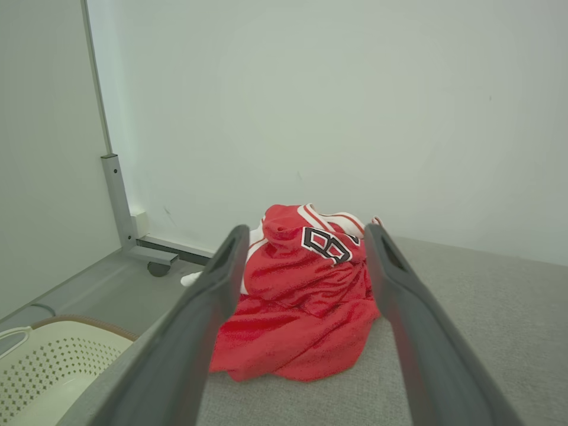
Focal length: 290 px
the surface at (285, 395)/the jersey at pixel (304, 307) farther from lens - The jersey at pixel (304, 307).
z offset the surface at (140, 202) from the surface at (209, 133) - 18.0 centimeters.
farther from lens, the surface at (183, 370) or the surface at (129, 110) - The surface at (129, 110).
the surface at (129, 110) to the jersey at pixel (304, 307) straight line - 88.2 centimeters.
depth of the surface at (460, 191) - 60.6 centimeters.
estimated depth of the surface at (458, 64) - 54.5 centimeters.
